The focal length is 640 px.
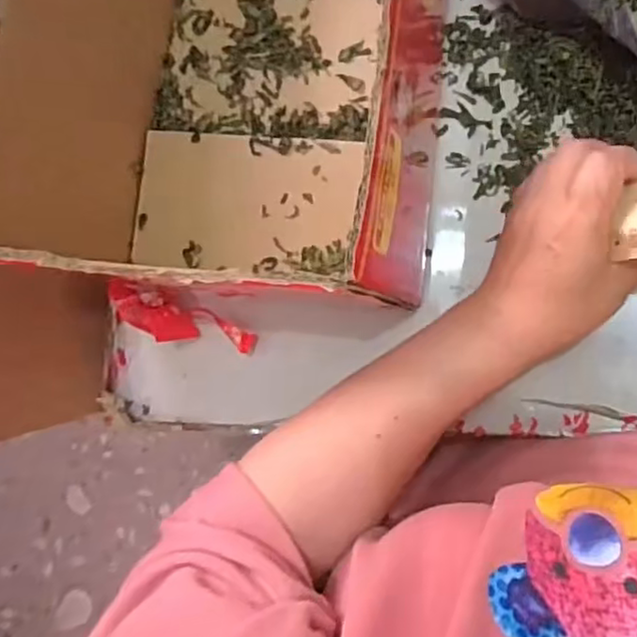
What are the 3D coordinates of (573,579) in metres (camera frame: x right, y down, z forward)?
(0.106, 0.105, 0.265)

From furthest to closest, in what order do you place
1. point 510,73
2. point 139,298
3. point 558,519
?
point 139,298
point 510,73
point 558,519

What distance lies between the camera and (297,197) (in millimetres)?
440

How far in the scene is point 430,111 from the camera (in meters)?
0.42

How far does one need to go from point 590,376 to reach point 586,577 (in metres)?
0.15

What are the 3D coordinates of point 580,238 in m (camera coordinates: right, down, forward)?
(0.130, -0.039, 0.297)

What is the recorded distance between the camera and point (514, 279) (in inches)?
12.54

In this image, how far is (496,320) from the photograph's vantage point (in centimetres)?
32.2

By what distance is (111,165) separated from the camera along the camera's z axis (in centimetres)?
46.7

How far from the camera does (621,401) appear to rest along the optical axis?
377 millimetres

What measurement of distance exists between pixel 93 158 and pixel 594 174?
32.4 cm

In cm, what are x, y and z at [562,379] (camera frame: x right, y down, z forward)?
(15.4, 3.8, 39.0)

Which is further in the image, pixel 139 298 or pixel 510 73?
pixel 139 298

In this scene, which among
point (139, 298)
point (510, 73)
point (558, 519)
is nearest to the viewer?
point (558, 519)

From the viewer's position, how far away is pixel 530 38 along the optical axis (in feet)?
1.31

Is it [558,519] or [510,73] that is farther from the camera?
[510,73]

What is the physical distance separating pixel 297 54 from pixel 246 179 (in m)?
0.10

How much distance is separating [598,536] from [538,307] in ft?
0.35

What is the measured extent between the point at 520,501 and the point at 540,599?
0.05 meters

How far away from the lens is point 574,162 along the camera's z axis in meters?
0.30

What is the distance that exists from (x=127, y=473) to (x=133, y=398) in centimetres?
82.0

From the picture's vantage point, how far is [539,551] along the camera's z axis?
0.27 m
